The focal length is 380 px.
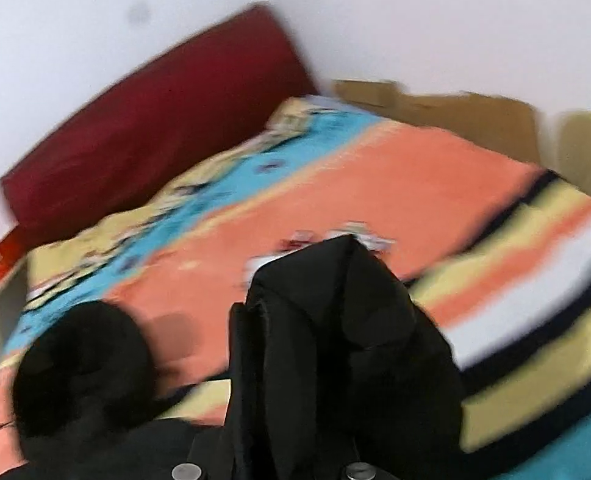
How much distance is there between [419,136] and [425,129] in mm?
29

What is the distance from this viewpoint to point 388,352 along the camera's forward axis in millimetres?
99

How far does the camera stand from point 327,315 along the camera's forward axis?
3.85 inches

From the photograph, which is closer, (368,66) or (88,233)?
(368,66)

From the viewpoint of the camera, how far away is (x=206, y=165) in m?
1.388

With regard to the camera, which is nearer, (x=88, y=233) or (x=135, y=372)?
(x=135, y=372)

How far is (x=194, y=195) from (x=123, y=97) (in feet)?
1.954

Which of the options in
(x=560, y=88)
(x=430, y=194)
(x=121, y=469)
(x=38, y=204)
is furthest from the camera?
(x=38, y=204)

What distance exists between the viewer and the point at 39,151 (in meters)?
1.349

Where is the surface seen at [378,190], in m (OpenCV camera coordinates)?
(0.157, -0.096, 0.701)

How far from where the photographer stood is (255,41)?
140.2 cm

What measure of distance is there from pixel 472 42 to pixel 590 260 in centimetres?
43.4

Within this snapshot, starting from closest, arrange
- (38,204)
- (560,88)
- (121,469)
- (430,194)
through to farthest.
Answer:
(121,469) → (560,88) → (430,194) → (38,204)

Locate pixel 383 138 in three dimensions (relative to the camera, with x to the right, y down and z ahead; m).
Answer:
(0.208, -0.247, 0.861)

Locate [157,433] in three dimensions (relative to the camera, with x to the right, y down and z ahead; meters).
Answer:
(-0.165, 0.226, 0.382)

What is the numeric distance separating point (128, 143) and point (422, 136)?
1165 mm

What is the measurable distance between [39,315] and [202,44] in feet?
4.041

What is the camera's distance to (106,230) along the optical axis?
139.0 cm

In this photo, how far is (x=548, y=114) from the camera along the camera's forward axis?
469 mm

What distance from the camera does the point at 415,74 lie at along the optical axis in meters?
0.804

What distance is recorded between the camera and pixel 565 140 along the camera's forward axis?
446 millimetres

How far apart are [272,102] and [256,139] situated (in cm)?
24.1

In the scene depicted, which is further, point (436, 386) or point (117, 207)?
point (117, 207)
